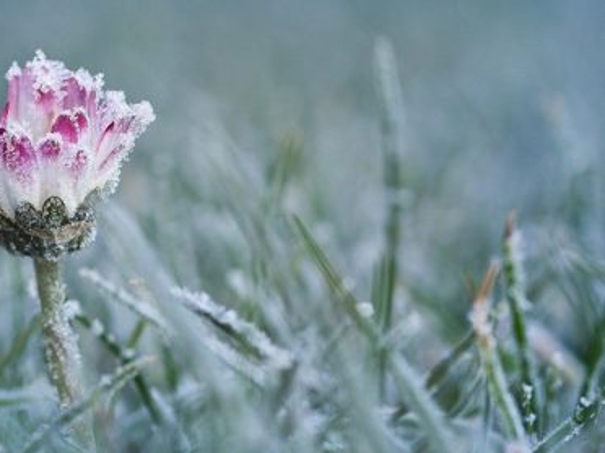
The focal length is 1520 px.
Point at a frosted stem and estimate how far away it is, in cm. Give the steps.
Location: (57, 333)
Edge pixels: (44, 258), (69, 405)
Apparent size = sqrt((69 - 44)^2 + (405 - 258)^2) = 149 px
Actual size ≈ 1.1 cm
Distance = focal length * actual size / apparent size = 1520 * 1.1 / 149 = 11.2 cm
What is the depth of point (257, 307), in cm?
13.4
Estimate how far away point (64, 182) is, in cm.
10.6
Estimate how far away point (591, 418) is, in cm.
10.8
